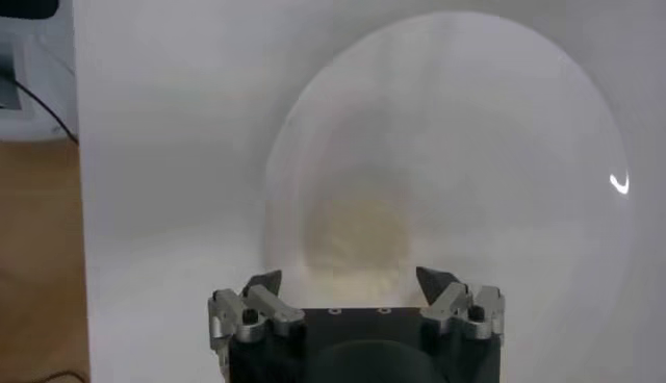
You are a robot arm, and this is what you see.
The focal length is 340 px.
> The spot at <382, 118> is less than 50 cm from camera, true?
Yep.
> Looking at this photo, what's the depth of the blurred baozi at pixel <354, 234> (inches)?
Roughly 10.4 in.
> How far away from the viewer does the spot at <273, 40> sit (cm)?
Roughly 24.5 cm.
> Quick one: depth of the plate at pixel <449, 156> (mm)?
Roughly 273 mm.
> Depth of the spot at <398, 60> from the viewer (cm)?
Roughly 24.2 cm.
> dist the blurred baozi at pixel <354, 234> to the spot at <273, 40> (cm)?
Roughly 15.4 cm.
